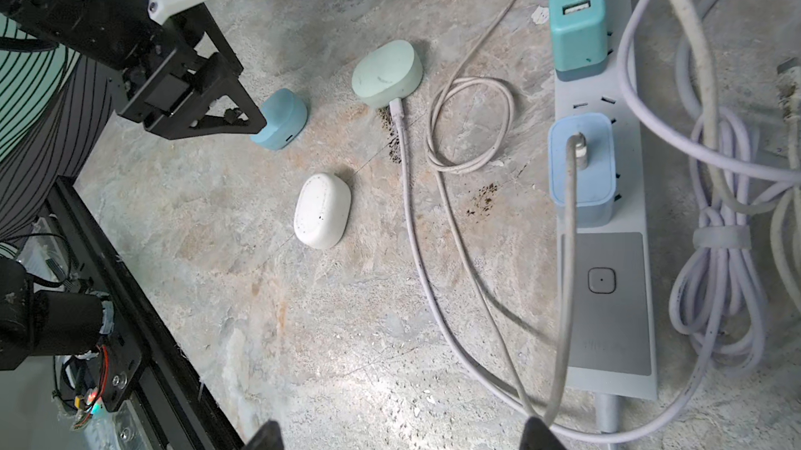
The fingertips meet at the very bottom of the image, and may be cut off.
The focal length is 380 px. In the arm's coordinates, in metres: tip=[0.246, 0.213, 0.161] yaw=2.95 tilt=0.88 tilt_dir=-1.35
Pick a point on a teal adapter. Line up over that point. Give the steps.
Teal adapter: pixel (575, 23)
Spot straight below the gripper: (504, 393)
Offset right in the picture ≈ 0.062 m
Offset up in the picture ≈ 0.168 m
Picture right, in the arm's axes = (cos(yaw), sin(yaw)) = (cos(2.95), sin(2.95)) = (-0.982, 0.190)
Picture up, in the arm's axes = (-sin(yaw), cos(yaw)) = (-0.190, -0.982)
Move = offset right × picture right + offset up × picture up = 0.062 × (-0.982, 0.190) + 0.168 × (-0.190, -0.982) = (-0.093, -0.153) m
New position = tip + move = (0.246, 0.213) + (-0.093, -0.153) = (0.153, 0.060) m
Length of the move = √((-0.093)² + (-0.153)²) = 0.179 m
Lined up before the move (within 0.02 m)? 0.179 ≥ 0.02, so no
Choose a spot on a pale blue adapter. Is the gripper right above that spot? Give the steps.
Pale blue adapter: pixel (581, 167)
Spot straight below the gripper: (504, 393)
Offset right in the picture ≈ 0.055 m
Offset up in the picture ≈ 0.095 m
Picture right, in the arm's axes = (cos(yaw), sin(yaw)) = (cos(2.95), sin(2.95)) = (-0.982, 0.190)
Picture up, in the arm's axes = (-sin(yaw), cos(yaw)) = (-0.190, -0.982)
Move = offset right × picture right + offset up × picture up = 0.055 × (-0.982, 0.190) + 0.095 × (-0.190, -0.982) = (-0.072, -0.083) m
New position = tip + move = (0.246, 0.213) + (-0.072, -0.083) = (0.174, 0.130) m
Length of the move = √((-0.072)² + (-0.083)²) = 0.110 m
Lined up (within 0.02 m)? 0.110 ≥ 0.02, so no
